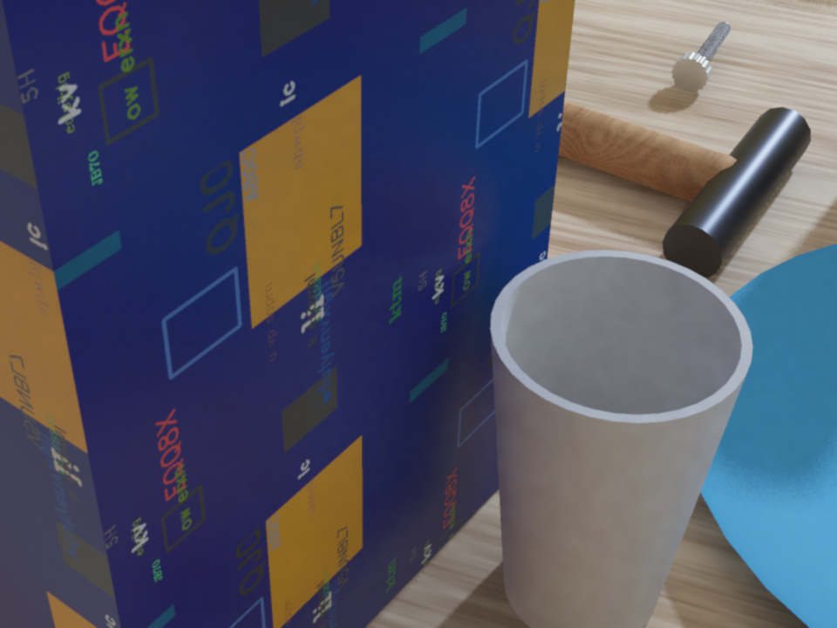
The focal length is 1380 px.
distance camera to the cup at 596,468 - 14.8 inches
which farther the bolt at 697,65 or point 411,392 - The bolt at 697,65
point 582,414 distance from lens - 14.3 inches
3D dist point 411,392 to the cup at 596,468 - 2.3 inches
